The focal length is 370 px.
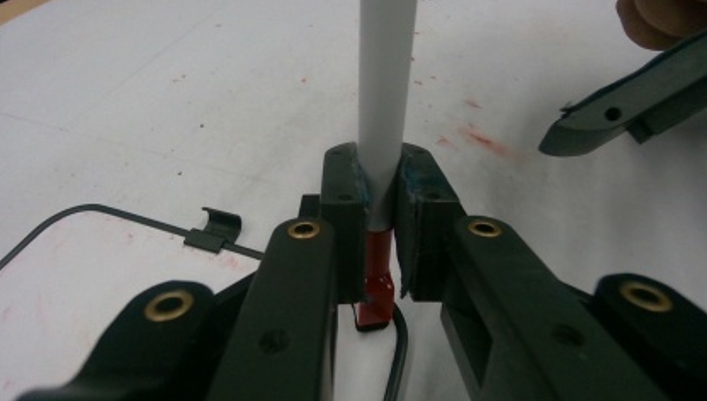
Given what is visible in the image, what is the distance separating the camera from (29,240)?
15.6 centimetres

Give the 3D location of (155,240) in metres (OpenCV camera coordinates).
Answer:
(-0.083, 0.017, 0.154)

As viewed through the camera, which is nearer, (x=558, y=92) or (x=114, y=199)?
(x=114, y=199)

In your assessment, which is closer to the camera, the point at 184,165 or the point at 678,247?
the point at 678,247

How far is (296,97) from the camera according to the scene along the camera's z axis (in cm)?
22.4

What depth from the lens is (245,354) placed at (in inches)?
1.84

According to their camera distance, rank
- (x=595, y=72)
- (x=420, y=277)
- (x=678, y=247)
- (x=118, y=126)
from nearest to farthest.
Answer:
(x=420, y=277), (x=678, y=247), (x=118, y=126), (x=595, y=72)

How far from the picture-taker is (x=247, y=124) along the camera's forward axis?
0.682 ft

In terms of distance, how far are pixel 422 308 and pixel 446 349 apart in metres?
0.02

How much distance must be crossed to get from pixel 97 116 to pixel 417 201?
8.65 inches

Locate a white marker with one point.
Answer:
(383,106)

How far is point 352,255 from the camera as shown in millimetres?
81

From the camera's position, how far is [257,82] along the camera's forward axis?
0.24 m

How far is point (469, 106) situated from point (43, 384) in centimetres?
22.4

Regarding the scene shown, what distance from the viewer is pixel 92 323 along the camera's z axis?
0.431ft

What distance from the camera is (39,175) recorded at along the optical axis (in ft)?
0.61

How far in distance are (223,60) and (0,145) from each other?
0.13 m

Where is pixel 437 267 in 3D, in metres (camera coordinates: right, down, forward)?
(0.019, 0.015, 0.082)
